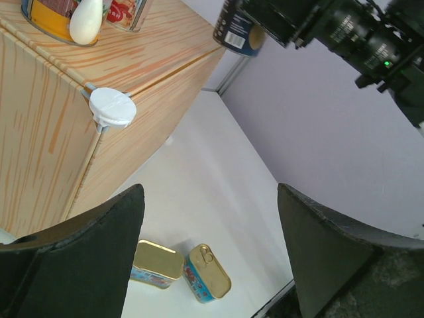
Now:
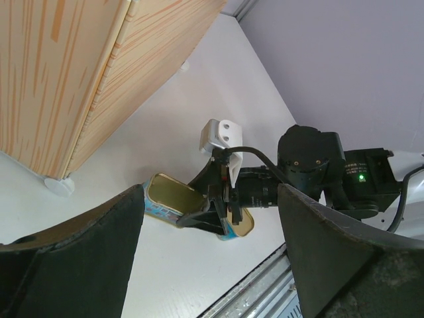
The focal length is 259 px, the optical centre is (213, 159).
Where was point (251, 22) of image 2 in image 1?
[232, 95]
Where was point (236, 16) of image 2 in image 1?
[218, 91]
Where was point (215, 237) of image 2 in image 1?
[194, 299]
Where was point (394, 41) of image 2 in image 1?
[350, 110]
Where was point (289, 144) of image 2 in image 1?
moved
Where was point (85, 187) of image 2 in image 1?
hidden
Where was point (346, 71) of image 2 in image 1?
[315, 134]
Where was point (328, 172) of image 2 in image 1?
moved
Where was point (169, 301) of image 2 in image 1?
out of view
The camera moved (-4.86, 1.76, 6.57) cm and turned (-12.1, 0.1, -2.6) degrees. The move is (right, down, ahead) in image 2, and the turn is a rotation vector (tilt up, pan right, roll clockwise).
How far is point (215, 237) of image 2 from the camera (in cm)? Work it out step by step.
Match in image 1: (194, 299)
Lens distortion: small
Without the rotation = (194, 299) rotated by (12.1, -0.1, 2.6) degrees = (191, 234)
Shift in x = 191 - 215 = -24 px
Pixels from centre = 191 - 213 = -22 px
Depth = (focal length * move right - pixels from centre * move ahead) / shift = (259 * (-4.86) - (-22) * 6.57) / (-24) = (-1258.74 - (-144.54)) / (-24) = -1114.2 / (-24) = 46.4 cm
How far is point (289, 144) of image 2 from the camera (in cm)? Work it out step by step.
Match in image 1: it moved, so can't triangulate
Estimated depth ≈ 28.2 cm
